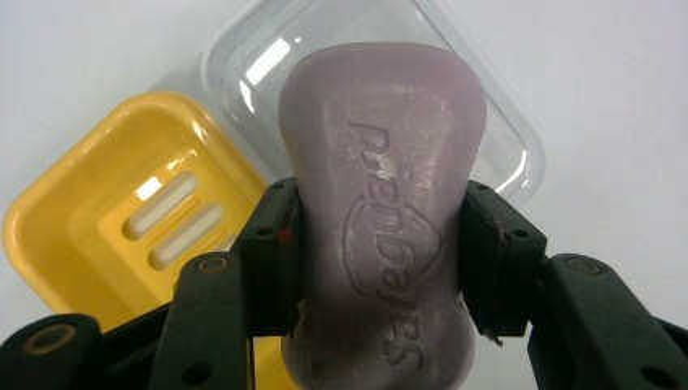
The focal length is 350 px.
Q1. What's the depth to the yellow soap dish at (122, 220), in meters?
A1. 0.15 meters

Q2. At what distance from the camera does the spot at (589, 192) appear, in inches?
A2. 6 inches

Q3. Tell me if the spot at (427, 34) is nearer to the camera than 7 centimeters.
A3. no

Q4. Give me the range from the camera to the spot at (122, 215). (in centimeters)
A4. 15 centimeters

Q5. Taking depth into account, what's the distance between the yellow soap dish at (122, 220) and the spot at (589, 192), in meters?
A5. 0.21 meters

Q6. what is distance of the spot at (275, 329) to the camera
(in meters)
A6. 0.07 meters

